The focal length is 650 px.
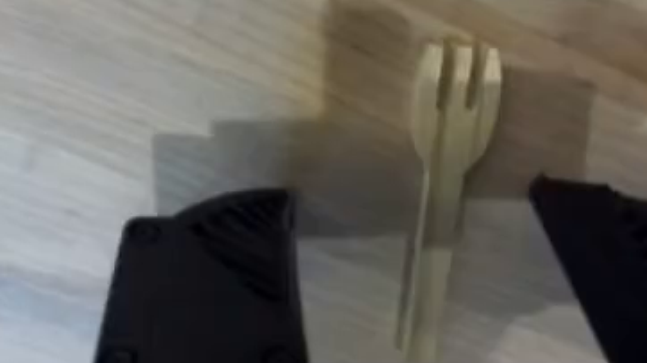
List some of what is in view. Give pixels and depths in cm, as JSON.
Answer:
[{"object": "fork", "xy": [442, 185], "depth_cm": 21.2}]

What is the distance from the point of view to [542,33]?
0.20 metres

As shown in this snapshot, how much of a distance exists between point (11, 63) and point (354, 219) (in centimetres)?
11.6

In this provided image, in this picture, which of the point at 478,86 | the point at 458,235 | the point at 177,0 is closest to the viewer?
the point at 177,0

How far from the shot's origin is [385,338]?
23.7 centimetres

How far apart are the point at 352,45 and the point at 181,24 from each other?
50 millimetres

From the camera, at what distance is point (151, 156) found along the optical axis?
0.20 m

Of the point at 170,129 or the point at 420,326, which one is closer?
the point at 170,129

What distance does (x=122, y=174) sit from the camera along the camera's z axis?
7.87 inches

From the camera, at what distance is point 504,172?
0.21 m

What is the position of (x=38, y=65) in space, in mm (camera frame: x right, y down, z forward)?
(-83, -34, 183)

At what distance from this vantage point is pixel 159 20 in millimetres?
182

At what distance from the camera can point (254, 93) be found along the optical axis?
19.4cm

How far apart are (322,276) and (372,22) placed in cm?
8.7

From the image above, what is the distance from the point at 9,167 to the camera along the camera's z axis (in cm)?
19.5

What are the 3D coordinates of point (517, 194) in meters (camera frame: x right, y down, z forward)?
(0.062, 0.004, 0.218)

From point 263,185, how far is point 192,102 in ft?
0.12

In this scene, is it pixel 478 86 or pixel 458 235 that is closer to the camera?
pixel 478 86
